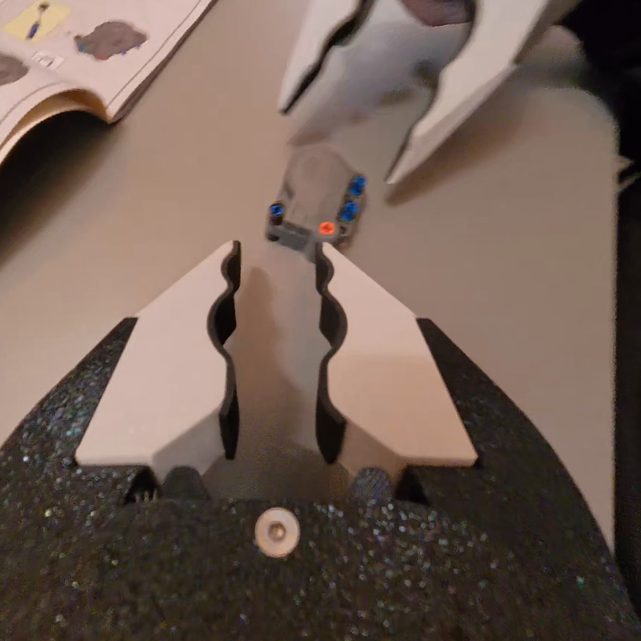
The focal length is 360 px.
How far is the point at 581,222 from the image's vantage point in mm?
225

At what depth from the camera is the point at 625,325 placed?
21.8cm

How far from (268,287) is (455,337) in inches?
3.73

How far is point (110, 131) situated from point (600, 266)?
0.28 meters

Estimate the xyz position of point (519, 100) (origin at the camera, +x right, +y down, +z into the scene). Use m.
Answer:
(0.131, -0.149, 0.244)

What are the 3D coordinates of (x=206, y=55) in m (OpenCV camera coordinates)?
(-0.071, -0.166, 0.202)

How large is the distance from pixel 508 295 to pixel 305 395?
0.12 meters

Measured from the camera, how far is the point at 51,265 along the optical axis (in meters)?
0.15

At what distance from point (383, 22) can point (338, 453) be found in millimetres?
291

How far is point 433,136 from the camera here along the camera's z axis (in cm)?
16.3

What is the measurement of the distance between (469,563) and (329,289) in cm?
6.9

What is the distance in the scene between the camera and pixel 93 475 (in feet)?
0.20

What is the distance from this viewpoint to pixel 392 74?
0.23 meters

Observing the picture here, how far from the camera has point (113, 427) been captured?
2.61 inches

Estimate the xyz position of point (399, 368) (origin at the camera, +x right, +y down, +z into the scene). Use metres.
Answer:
(0.017, 0.010, 0.085)

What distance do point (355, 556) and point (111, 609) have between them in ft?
0.10

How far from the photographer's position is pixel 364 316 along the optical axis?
9.8cm

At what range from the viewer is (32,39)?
0.575 ft
